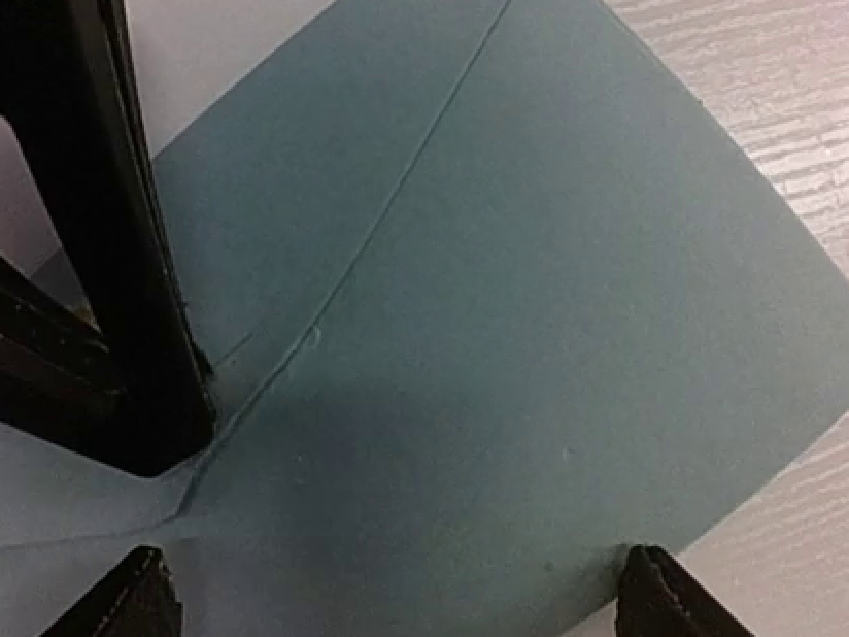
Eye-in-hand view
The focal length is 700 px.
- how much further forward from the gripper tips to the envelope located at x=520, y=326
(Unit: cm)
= 3.0
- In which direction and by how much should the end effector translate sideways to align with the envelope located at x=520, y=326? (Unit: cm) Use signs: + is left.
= -1.9
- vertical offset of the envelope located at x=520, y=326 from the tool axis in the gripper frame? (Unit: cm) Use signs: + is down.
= -2.7
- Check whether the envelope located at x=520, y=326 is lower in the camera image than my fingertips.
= no
